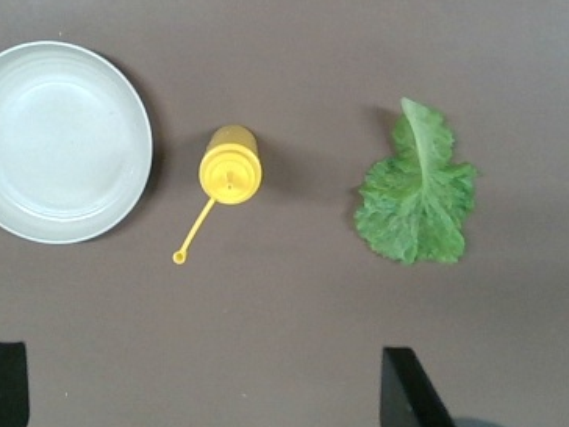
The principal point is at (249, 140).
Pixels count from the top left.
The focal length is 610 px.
position of the leaf wrt camera, x right, y down, z forward, units centimeters?
(16.1, 5.1, 57.8)
